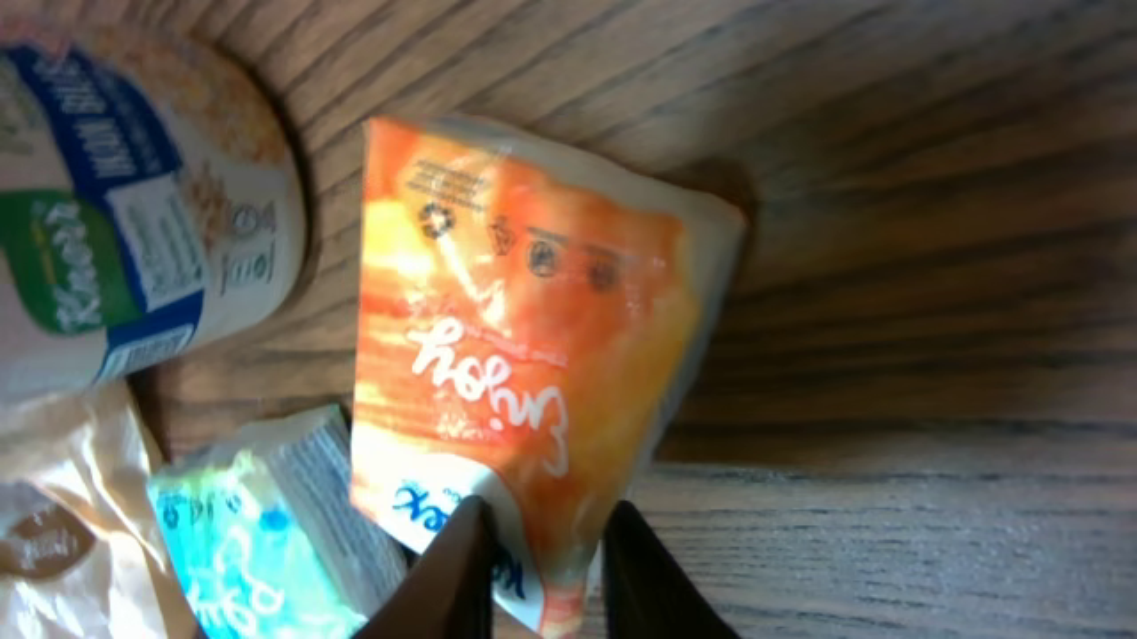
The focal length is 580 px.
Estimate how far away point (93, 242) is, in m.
0.085
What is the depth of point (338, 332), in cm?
13.5
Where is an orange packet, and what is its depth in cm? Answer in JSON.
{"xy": [551, 260], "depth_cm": 7.6}
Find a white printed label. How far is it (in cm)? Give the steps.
Pixel: (151, 215)
Opposite edges: (142, 184), (180, 298)
Apparent size = √((180 - 142)² + (298 - 184)²) = 120 px
Real size ≈ 2.0 cm
Distance = focal length × real size / apparent size = 580 × 2.0 / 120 = 9.7 cm
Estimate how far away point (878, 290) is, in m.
0.082
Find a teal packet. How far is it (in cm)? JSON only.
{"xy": [290, 567], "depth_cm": 12.8}
